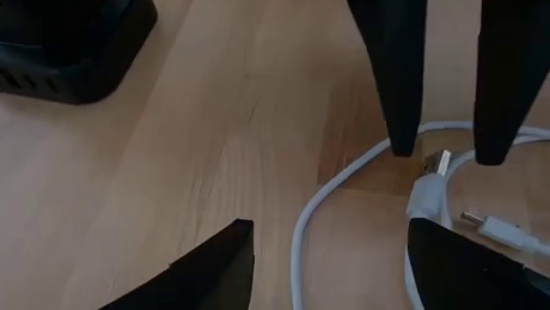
depth to the spot at pixel (160, 111): 18.9 centimetres
spatial distance the spot at pixel (478, 176) to the spot at pixel (312, 230): 7.6 centimetres
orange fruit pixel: not in the image
plug pixel: (433, 166)
